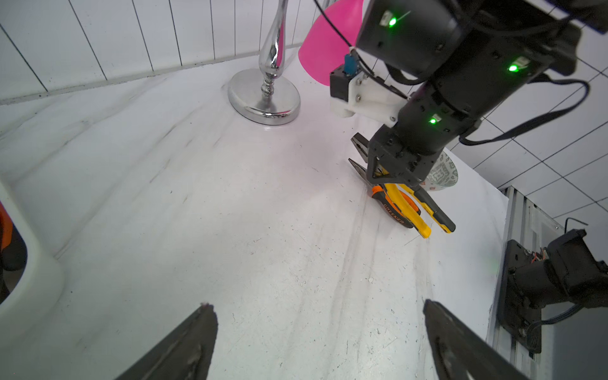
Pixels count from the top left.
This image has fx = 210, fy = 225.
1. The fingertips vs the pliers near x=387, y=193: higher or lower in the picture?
lower
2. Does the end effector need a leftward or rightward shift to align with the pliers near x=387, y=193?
right
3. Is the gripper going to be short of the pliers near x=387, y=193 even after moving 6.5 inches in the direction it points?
yes
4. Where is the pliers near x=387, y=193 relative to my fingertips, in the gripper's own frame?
right 4.8 inches; down 3.0 inches; forward 10.0 inches
